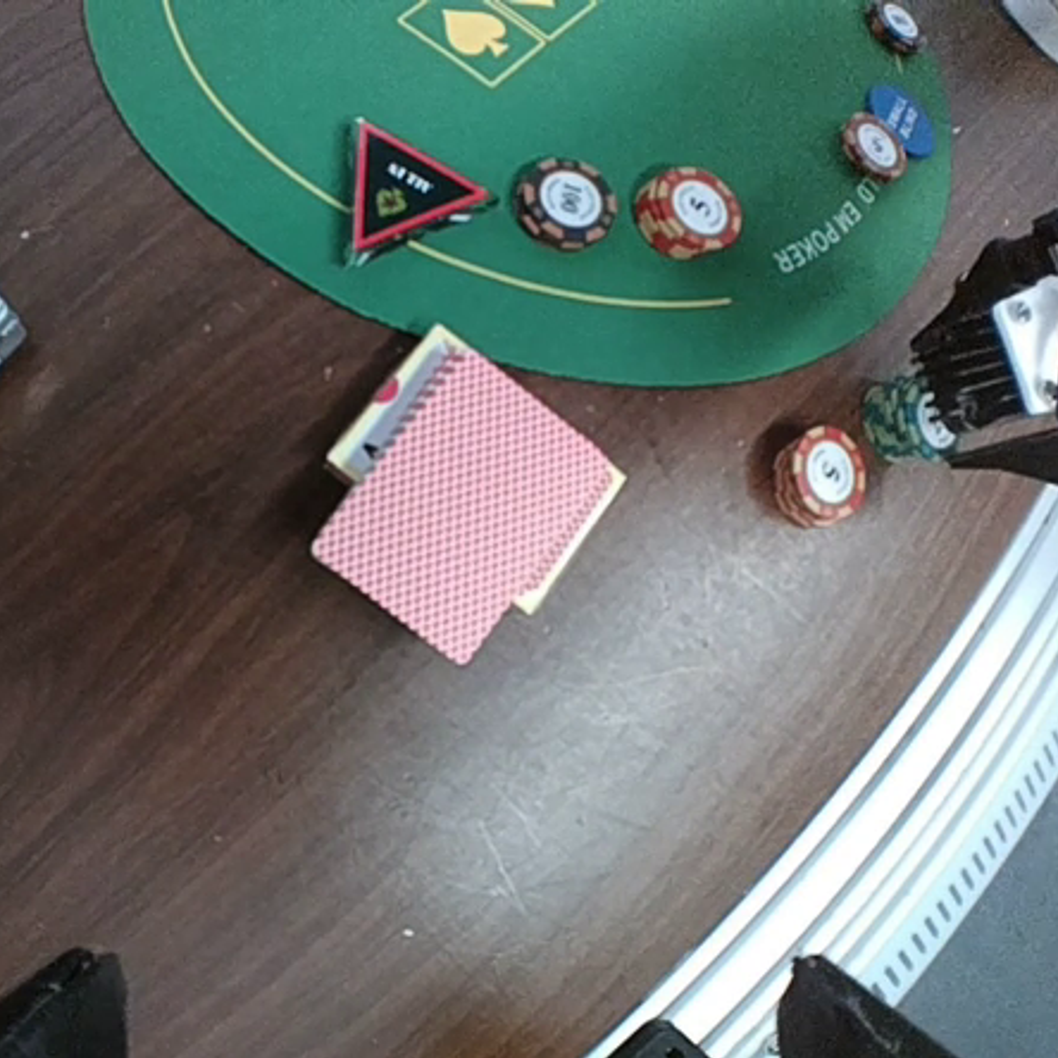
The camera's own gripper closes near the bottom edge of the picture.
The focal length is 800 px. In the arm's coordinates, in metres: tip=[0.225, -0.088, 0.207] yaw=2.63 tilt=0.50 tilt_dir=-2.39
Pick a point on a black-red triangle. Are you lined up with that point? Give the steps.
Black-red triangle: pixel (413, 187)
Spot straight below the gripper: (356, 765)
Error right in the image ≈ 0.016 m
Error up in the image ≈ 0.223 m
Image right, in the arm's axes = (cos(yaw), sin(yaw)) = (cos(2.63), sin(2.63)) = (-0.872, 0.490)
Image up, in the arm's axes = (-sin(yaw), cos(yaw)) = (-0.490, -0.872)
Move = error right × image right + error up × image up = 0.016 × (-0.872, 0.490) + 0.223 × (-0.490, -0.872) = (-0.123, -0.187) m
New position = tip + move = (0.225, -0.088) + (-0.123, -0.187) = (0.102, -0.275) m
Length of the move = √((-0.123)² + (-0.187)²) = 0.224 m
Lined up (within 0.02 m)? 0.224 ≥ 0.02, so no
